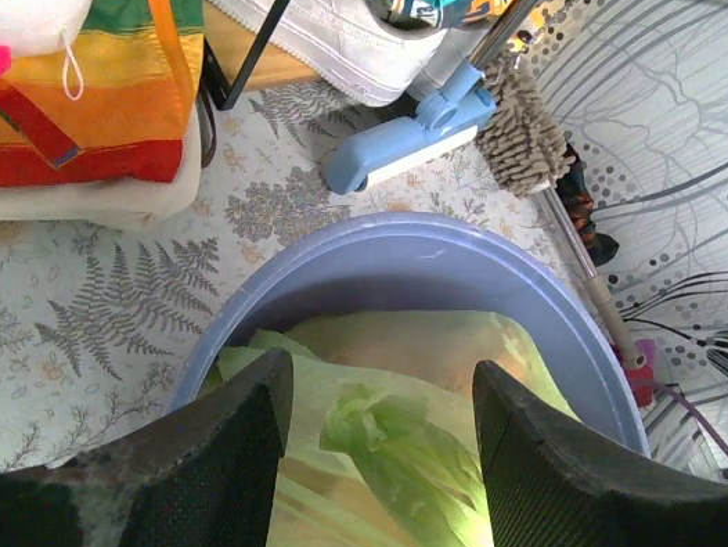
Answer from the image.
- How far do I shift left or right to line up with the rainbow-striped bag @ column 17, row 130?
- Left 256 mm.
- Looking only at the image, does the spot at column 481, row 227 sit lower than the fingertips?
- No.
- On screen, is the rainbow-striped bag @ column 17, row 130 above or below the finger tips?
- Above.
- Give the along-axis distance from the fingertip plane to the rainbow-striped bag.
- Roughly 236 mm.
